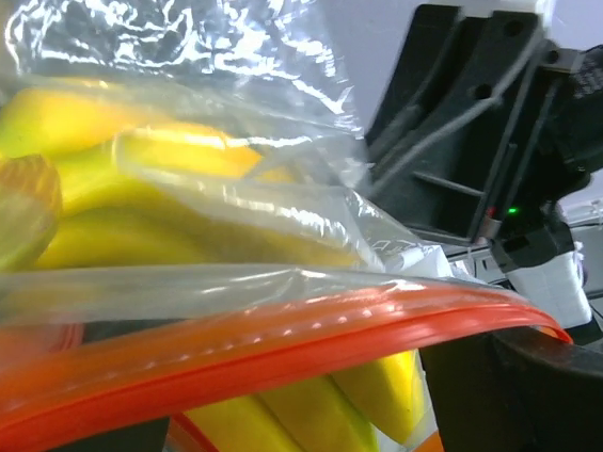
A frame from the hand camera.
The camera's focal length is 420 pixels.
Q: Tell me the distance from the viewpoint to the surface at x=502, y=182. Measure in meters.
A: about 0.19 meters
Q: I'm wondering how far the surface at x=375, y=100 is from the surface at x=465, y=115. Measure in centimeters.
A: about 44 centimeters
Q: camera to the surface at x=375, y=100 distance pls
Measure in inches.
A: about 23 inches
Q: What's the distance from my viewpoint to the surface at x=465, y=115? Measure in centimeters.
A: about 16 centimeters
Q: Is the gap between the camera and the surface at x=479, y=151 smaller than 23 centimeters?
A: yes
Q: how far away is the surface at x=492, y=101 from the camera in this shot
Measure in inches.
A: about 6 inches
